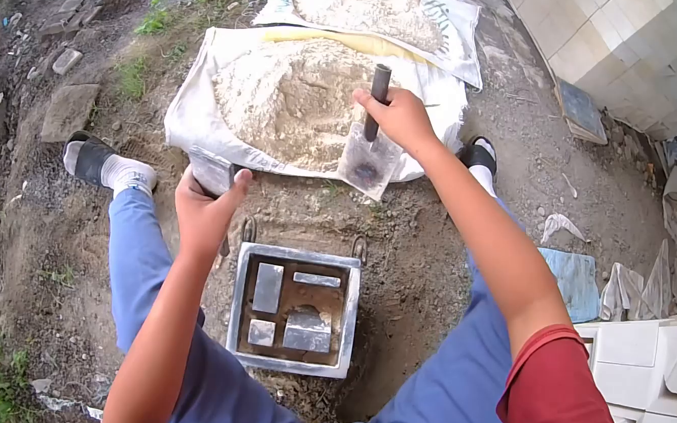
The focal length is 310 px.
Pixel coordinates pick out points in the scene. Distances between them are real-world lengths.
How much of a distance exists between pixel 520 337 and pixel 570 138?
1.187 metres

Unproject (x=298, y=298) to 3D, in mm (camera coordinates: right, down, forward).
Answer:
(-84, 186, 650)

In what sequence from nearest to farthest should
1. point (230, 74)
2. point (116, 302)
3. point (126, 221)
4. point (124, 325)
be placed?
point (124, 325), point (116, 302), point (126, 221), point (230, 74)

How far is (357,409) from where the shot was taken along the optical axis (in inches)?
25.43

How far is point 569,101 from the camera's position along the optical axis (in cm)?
102.8

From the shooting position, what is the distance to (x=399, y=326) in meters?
0.727

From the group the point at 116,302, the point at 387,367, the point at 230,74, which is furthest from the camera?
the point at 230,74

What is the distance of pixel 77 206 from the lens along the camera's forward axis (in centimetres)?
65.2

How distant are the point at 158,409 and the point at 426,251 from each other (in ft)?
2.328

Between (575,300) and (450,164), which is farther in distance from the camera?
(575,300)

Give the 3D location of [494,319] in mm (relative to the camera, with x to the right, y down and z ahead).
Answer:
(233, 150, 397)

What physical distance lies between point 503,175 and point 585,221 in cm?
45.9

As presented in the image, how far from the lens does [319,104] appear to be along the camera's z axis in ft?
2.706

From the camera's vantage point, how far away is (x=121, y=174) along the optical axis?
22.79 inches

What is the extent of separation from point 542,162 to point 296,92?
0.885 m

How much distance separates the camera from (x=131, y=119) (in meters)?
0.759

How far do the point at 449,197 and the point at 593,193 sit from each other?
1.113m

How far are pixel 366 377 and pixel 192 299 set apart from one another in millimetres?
505

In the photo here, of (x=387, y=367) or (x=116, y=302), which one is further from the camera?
(x=387, y=367)

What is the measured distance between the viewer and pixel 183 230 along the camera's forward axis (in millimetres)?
346

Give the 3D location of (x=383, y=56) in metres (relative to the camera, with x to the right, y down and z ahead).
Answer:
(0.156, -0.517, 0.943)

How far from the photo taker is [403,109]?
42.2 cm

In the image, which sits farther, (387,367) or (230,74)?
(230,74)
